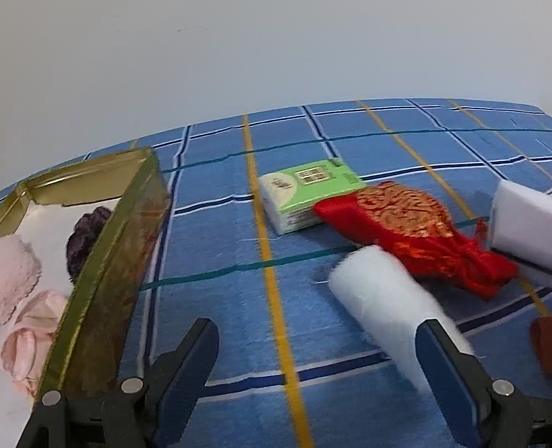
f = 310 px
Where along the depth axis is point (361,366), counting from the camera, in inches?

About 5.0 in.

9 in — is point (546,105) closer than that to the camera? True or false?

False.

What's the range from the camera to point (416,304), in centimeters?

About 12.1 cm.

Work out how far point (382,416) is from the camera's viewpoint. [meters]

About 0.108 m.

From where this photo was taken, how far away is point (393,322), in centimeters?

About 12.1 cm.

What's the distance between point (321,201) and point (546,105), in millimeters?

About 602 mm.

